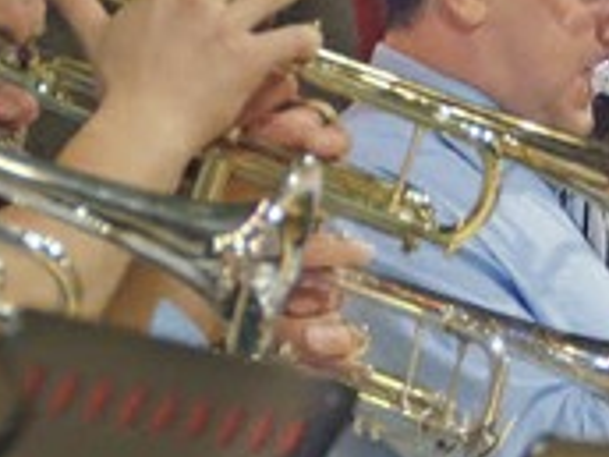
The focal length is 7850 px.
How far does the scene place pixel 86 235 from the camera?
22.6ft

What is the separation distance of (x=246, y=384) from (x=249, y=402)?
34 mm

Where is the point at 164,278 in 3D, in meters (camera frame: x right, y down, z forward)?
(-0.13, 0.05, 7.28)

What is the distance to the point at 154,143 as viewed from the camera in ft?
23.7

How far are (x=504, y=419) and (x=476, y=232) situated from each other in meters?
0.56

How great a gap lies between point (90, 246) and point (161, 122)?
1.22 ft

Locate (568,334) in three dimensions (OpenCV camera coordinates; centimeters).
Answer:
(30, 12, 896)

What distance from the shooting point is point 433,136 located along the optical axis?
9664 mm

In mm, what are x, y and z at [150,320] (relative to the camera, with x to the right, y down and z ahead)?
(-146, 87, 7446)

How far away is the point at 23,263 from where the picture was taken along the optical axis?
22.7 feet

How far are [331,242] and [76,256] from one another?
92 cm

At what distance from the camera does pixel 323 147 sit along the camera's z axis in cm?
805

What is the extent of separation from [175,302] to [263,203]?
96 cm

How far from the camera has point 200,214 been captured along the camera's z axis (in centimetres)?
677

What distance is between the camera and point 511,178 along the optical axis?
9876 millimetres

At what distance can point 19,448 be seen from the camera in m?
5.71

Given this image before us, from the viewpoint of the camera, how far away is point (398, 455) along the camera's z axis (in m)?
9.23

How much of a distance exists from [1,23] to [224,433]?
3.11m
